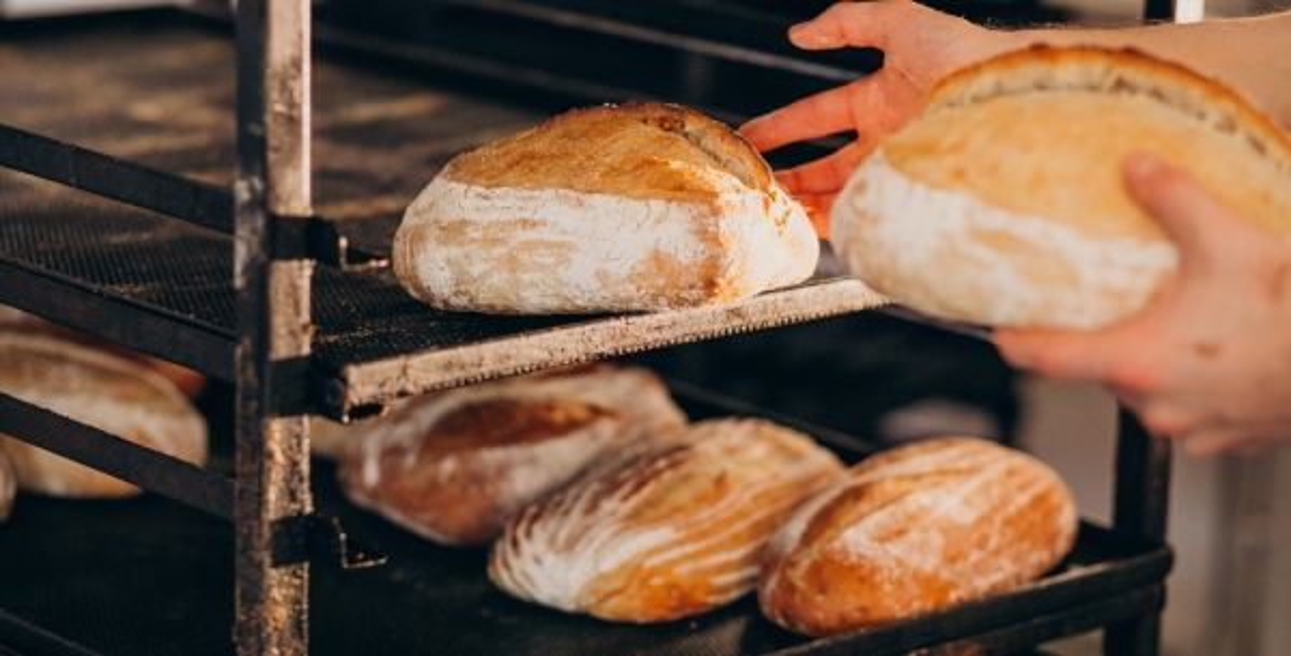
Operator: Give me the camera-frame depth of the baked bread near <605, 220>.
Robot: 62.3 inches or so.
